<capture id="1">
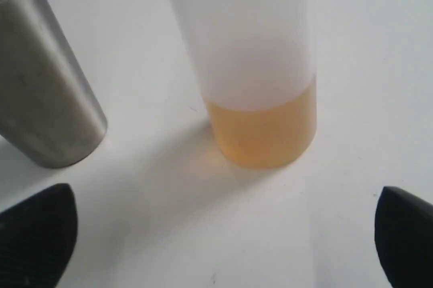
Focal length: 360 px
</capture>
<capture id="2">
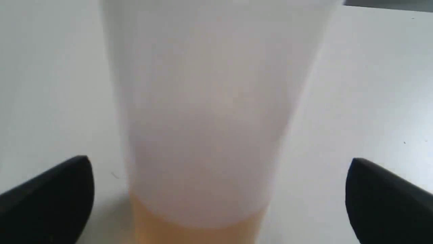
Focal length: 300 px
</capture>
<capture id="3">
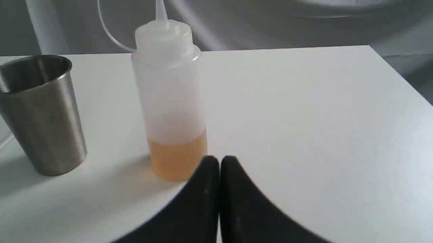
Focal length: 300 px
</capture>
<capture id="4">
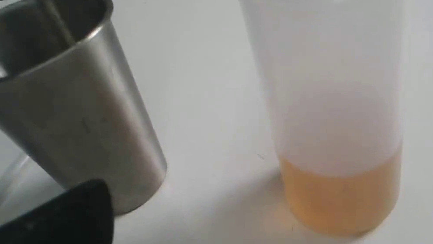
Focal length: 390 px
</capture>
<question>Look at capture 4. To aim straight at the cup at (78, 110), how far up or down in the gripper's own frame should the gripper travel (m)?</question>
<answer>0.009 metres up.</answer>
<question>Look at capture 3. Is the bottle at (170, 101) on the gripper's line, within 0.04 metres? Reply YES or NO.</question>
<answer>NO.</answer>
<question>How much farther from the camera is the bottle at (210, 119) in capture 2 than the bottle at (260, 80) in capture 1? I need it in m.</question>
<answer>0.067 metres.</answer>
